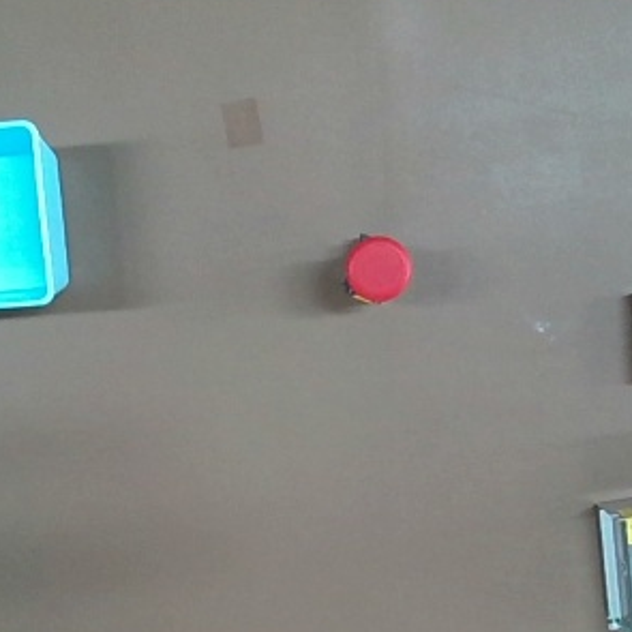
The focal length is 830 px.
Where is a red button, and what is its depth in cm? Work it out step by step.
Position in the image: (378, 260)
Opposite edges: (380, 236), (380, 303)
Apparent span = 303 - 236 = 67 px
Physical span ~ 3.9 cm
Depth = focal length * physical span / apparent span = 830 * 3.9 / 67 = 48.3 cm
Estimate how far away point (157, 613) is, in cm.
60.4
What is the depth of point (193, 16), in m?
0.54
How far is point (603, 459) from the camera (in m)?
0.59
